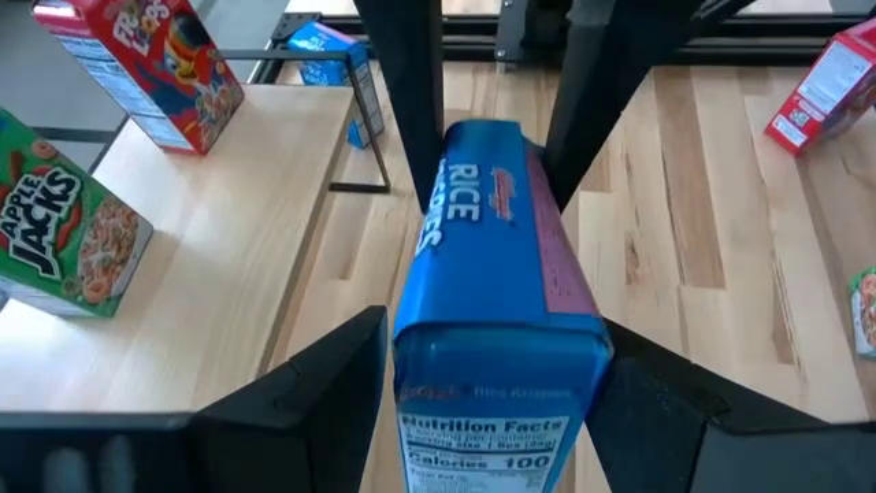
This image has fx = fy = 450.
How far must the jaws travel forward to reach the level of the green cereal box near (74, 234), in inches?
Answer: I'd say 5.9 inches.
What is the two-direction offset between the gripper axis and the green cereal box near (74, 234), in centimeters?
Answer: The alignment correction needed for the green cereal box near (74, 234) in the tool frame is 22.9 centimeters left and 2.5 centimeters down.
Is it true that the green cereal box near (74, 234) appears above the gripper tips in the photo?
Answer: Yes.
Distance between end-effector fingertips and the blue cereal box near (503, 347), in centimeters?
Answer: The blue cereal box near (503, 347) is 3.1 centimeters away.
